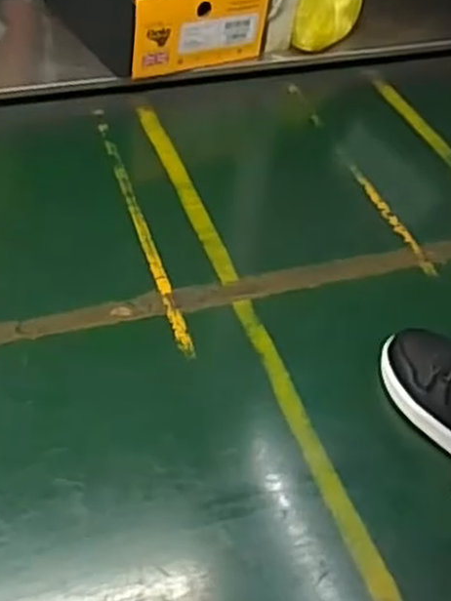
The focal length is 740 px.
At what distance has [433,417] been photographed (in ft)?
2.127

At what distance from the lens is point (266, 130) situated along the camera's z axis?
116.5cm

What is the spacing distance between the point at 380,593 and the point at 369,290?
0.317m

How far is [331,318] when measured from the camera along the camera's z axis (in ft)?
2.427

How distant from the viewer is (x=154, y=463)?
0.598 m

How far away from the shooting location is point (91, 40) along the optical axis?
990 millimetres

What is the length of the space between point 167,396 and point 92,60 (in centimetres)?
55.2

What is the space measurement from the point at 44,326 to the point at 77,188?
26.9 cm

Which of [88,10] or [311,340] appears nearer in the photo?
[311,340]

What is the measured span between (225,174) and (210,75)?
0.206m

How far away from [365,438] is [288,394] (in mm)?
75

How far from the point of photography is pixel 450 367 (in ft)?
2.093

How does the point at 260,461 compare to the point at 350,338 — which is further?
the point at 350,338

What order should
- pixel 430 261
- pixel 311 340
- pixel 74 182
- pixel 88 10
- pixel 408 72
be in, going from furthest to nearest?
pixel 408 72 > pixel 88 10 > pixel 74 182 > pixel 430 261 > pixel 311 340

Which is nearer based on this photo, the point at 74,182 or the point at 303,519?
the point at 303,519

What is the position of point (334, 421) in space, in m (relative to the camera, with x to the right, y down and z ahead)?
(0.093, 0.106, 0.659)

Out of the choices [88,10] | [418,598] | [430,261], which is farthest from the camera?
[88,10]

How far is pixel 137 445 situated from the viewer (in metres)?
0.607

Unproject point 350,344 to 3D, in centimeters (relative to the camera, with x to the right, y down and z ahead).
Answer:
(11.8, 4.2, 71.9)

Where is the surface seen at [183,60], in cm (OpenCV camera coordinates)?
(-5.8, -31.7, 97.7)

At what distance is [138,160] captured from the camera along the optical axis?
101.3 centimetres

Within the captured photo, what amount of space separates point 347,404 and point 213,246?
8.94 inches

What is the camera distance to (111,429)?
2.011ft
